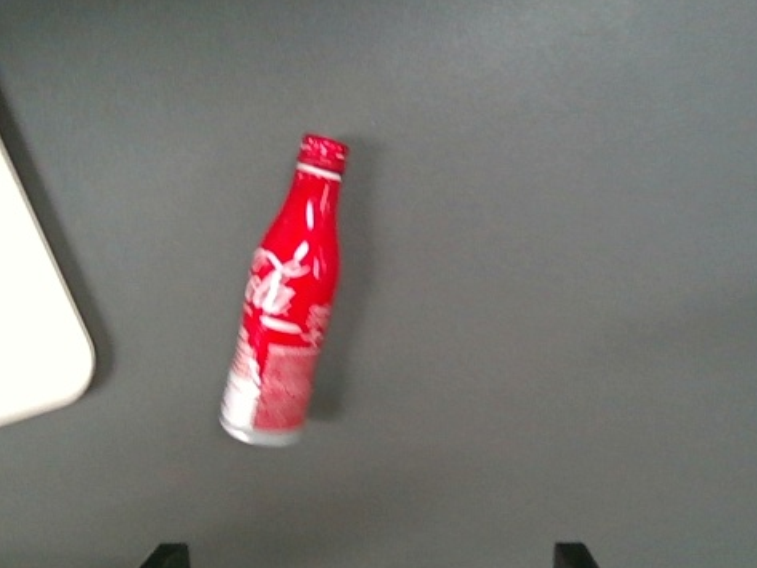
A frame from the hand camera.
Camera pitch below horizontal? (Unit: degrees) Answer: 82
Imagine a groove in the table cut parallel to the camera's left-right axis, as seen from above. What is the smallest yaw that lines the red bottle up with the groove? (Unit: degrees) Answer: 75
